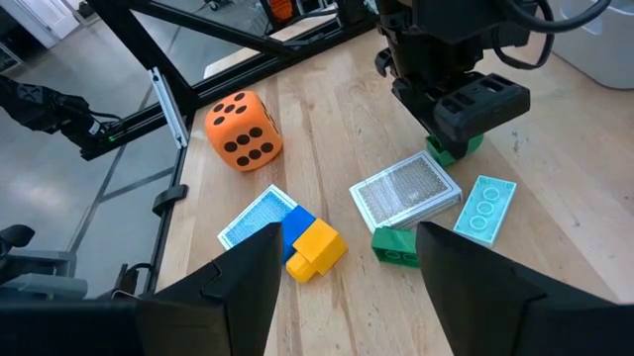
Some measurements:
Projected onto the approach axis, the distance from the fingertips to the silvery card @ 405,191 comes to 0.195m.
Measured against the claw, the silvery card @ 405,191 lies right.
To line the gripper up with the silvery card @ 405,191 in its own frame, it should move 0.075m to the right and 0.066m down.
